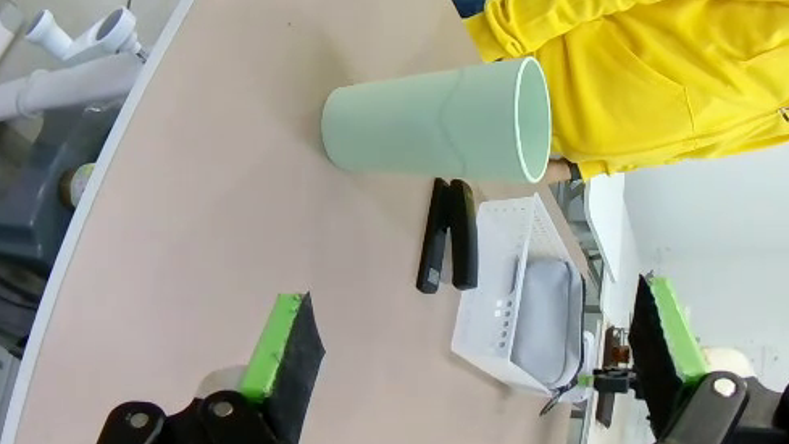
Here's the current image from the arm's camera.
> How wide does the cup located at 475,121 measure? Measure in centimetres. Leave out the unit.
7.2
